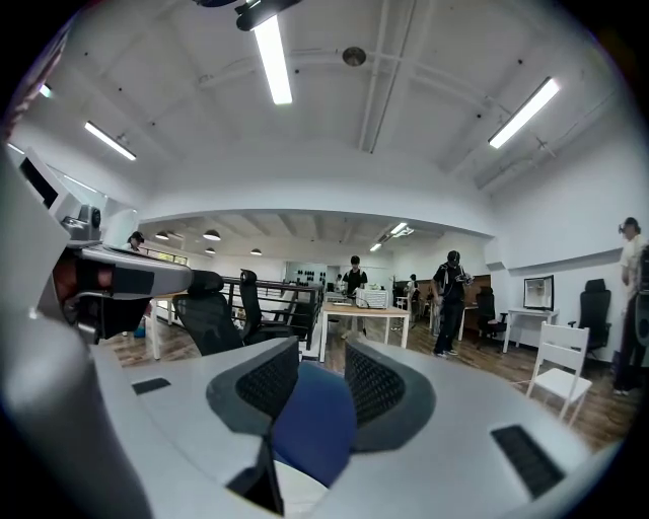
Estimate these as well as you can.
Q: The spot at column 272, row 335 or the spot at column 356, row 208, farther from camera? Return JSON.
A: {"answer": "spot at column 356, row 208"}
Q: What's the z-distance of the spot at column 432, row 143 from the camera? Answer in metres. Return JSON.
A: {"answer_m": 1.74}
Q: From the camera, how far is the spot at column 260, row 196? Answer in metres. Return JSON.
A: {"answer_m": 2.06}
